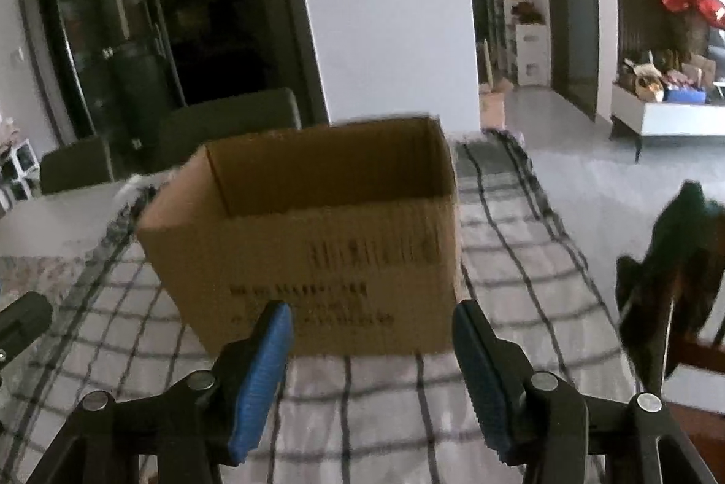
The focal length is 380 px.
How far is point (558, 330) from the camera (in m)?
0.286
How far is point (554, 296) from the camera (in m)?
0.319
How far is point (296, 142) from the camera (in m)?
0.352
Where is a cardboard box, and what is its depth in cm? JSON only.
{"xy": [337, 222], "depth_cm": 22.1}
